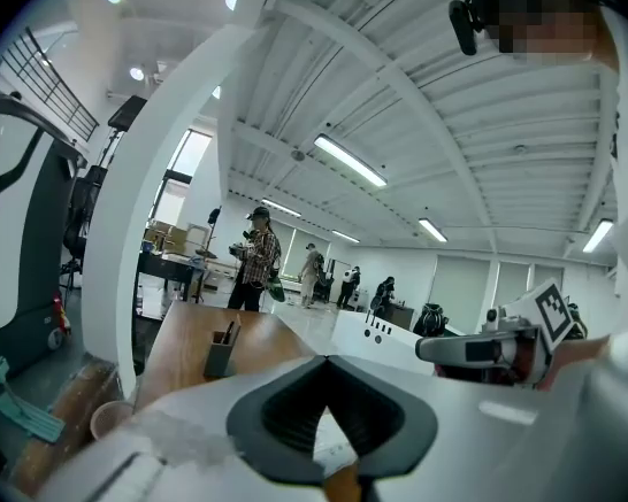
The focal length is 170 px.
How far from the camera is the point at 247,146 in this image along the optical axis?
2924 millimetres

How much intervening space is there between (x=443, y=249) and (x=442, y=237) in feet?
4.39

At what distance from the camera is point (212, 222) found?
2669 mm

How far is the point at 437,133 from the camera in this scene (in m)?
1.33

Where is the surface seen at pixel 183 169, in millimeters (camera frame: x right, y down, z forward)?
(-4452, -2885, 4978)

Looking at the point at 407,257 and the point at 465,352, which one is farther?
the point at 407,257

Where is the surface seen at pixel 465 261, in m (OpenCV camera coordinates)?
(3.959, 0.192, 3.692)

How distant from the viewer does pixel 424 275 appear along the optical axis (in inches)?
172.84

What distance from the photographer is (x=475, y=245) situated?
335.0 cm

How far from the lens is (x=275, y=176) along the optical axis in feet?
11.53

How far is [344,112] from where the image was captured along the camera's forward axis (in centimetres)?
171.6

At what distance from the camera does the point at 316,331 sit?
9.605 ft

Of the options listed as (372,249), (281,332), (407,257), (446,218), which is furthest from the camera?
(372,249)

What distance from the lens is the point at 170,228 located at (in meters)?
4.24

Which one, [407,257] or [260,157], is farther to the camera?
[407,257]

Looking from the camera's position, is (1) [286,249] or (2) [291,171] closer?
(2) [291,171]

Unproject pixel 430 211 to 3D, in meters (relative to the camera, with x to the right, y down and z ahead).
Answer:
(2.318, -0.823, 3.076)

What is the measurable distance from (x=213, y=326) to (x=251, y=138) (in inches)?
107.11

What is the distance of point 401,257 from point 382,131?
13.497ft

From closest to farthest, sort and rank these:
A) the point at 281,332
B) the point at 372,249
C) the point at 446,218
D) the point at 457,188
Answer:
the point at 281,332
the point at 457,188
the point at 446,218
the point at 372,249

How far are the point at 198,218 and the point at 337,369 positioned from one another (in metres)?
6.25

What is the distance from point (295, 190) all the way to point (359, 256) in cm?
318.8

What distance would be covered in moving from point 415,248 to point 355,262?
2027 mm
